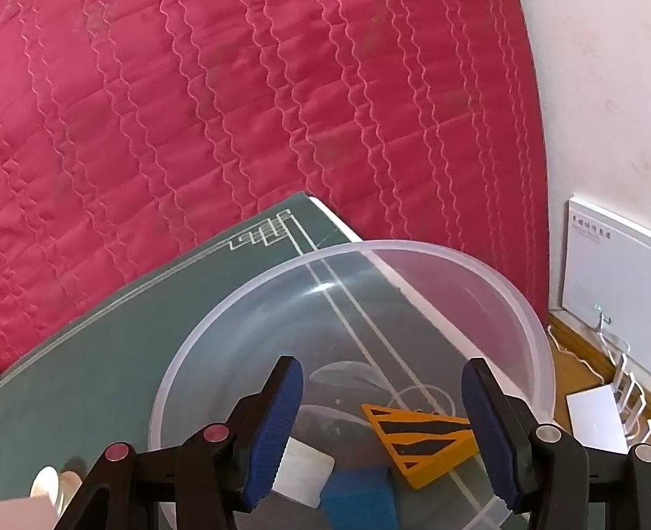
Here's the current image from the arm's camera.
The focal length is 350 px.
the blue cube at (362,506)/the mat at (109,336) farther from lens: the mat
range to the point at (324,517): 5.5 inches
the orange block at (425,443) distance to camera: 5.0 inches
the point at (89,307) farther than the point at (499,437) by: 14.8 inches
viewer distance to the white wedge at (307,469): 6.0 inches
the point at (573,202) distance from lens: 24.0 inches
distance camera to the point at (174,258): 18.4 inches
